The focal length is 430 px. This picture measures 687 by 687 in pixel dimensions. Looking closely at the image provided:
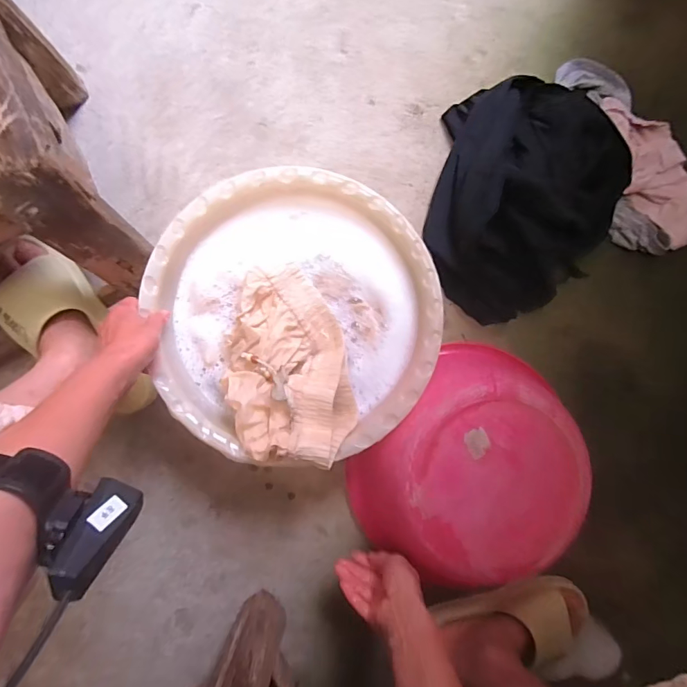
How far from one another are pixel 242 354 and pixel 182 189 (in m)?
0.294

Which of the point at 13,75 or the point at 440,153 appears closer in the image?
the point at 13,75

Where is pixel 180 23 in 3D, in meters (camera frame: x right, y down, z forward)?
(-0.254, -0.498, 0.664)

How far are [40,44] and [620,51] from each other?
903 millimetres

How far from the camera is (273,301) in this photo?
537mm

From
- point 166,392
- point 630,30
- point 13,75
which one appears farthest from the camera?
point 630,30

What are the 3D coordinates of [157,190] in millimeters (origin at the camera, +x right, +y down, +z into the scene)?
(-278, -228, 637)

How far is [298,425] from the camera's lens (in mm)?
498

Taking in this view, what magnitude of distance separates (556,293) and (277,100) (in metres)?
0.523

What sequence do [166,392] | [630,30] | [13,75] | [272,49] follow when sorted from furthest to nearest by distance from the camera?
[630,30] → [272,49] → [166,392] → [13,75]

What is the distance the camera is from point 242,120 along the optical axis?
0.657 metres

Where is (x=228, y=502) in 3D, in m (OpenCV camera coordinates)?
(-0.166, 0.229, 0.613)

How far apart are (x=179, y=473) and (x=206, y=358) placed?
187 mm

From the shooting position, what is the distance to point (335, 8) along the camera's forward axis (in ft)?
2.274

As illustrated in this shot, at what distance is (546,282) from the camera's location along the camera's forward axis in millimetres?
633

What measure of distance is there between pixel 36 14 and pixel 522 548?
1005 millimetres

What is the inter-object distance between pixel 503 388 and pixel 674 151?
48.7cm

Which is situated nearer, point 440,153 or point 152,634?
point 152,634

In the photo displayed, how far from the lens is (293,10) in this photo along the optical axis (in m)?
0.684

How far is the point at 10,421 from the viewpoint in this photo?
308 millimetres

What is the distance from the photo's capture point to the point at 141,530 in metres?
0.601

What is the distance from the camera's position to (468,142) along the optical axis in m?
0.647

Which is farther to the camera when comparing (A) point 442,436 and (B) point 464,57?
(B) point 464,57
